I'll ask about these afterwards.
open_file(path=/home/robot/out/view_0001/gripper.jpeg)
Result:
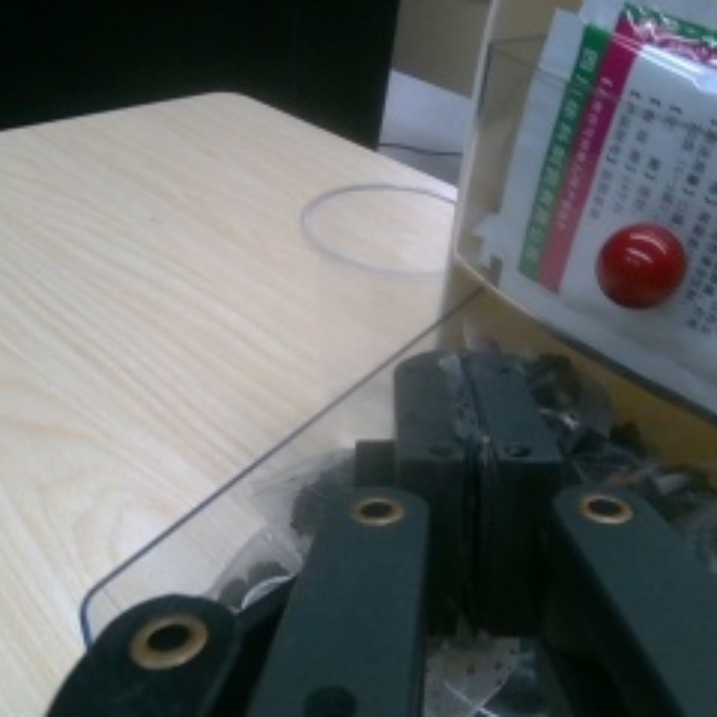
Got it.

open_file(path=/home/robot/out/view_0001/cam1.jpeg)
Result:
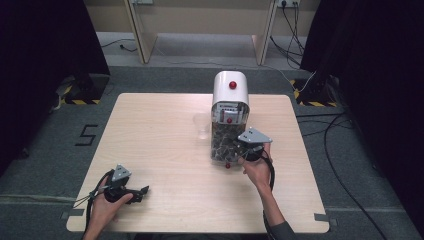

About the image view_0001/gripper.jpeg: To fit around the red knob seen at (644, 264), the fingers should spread 0.7 in.
